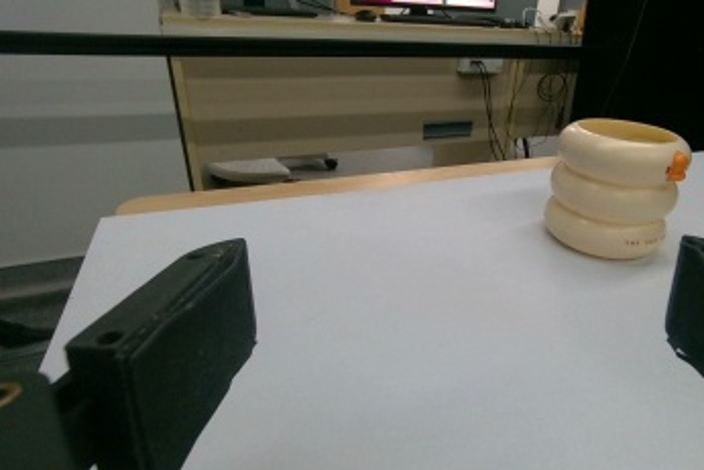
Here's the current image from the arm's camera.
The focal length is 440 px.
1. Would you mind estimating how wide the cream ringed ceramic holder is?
9.5 cm
